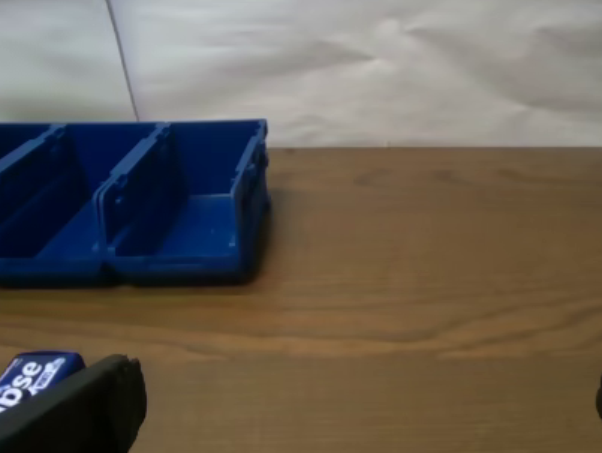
Give me the in-plane correction for aiming the gripper at the blue pack at pixel (x=38, y=369).
A) 19.7 centimeters right / 13.9 centimeters down
B) 19.7 centimeters left / 13.9 centimeters down
C) 19.7 centimeters left / 13.9 centimeters up
D) 19.7 centimeters right / 13.9 centimeters up
B) 19.7 centimeters left / 13.9 centimeters down
Operator question: is the blue three-compartment plastic tray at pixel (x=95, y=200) to the gripper's left in this view?
A) Yes
B) No
A) Yes
how far ahead along the gripper direction is the blue three-compartment plastic tray
A) 84.3 centimeters
B) 160.3 centimeters
C) 23.3 centimeters
D) 44.3 centimeters
C) 23.3 centimeters
I need the approach-axis distance from the fingertips to the blue pack at pixel (x=38, y=369).
A) 6.0 centimeters
B) 26.1 centimeters
C) 12.6 centimeters
C) 12.6 centimeters
